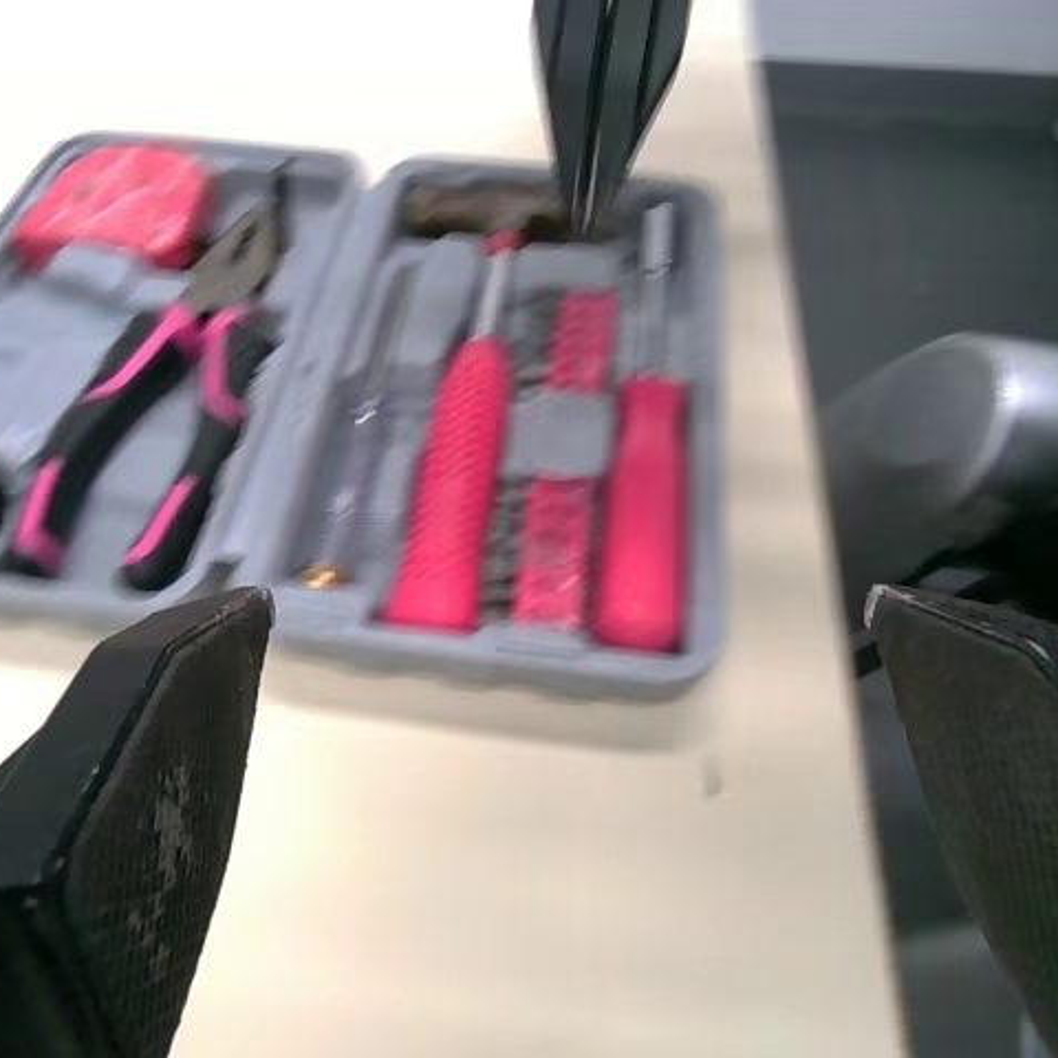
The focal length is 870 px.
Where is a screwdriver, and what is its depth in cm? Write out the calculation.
Position in the image: (459, 468)
Endpoints: (430, 422), (504, 433)
Span in the image = sqrt((504 - 430)^2 + (433 - 422)^2) = 75 px
Real span ≈ 2.1 cm
Distance from the camera = focal length * real span / span in the image = 870 * 2.1 / 75 = 24.4 cm
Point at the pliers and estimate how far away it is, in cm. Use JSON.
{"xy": [210, 329], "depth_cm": 26.6}
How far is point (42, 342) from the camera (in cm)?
27.1
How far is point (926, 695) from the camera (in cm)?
8.9
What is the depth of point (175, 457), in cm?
24.5
